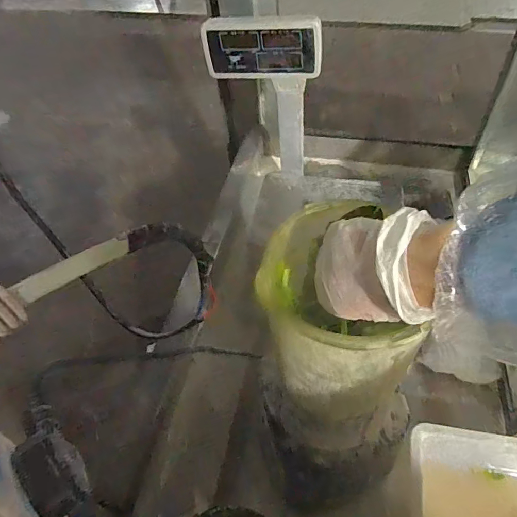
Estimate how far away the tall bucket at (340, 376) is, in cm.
40.4
